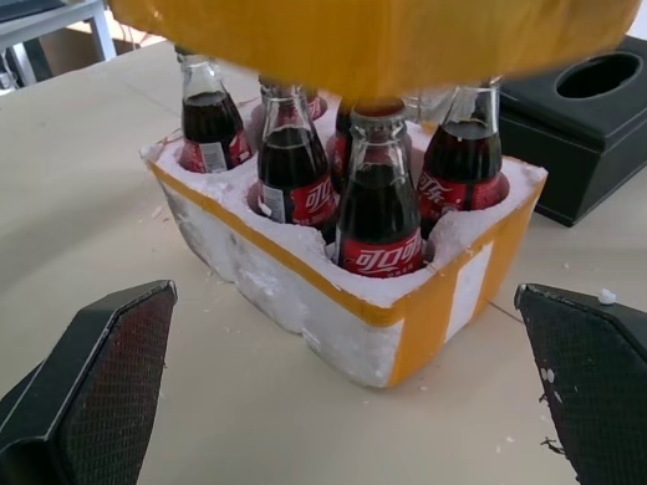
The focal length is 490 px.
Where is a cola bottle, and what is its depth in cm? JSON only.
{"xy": [462, 179], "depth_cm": 29.9}
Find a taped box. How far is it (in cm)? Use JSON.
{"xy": [376, 328], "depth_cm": 26.4}
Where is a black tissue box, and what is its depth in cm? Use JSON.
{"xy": [592, 121], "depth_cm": 37.9}
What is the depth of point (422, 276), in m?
0.268
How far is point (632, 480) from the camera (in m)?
0.066
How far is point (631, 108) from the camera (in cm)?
38.8
